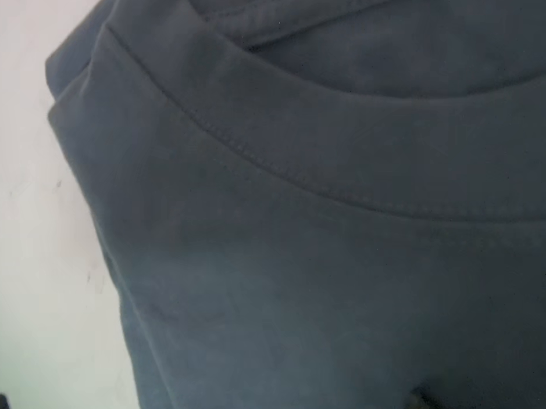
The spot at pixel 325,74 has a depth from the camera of 11.0 cm.
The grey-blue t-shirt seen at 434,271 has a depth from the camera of 10.1 cm.
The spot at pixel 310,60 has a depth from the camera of 11.2 cm.
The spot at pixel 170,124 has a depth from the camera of 12.3 cm.
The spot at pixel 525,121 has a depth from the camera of 9.4 cm.
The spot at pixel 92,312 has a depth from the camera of 14.3 cm.
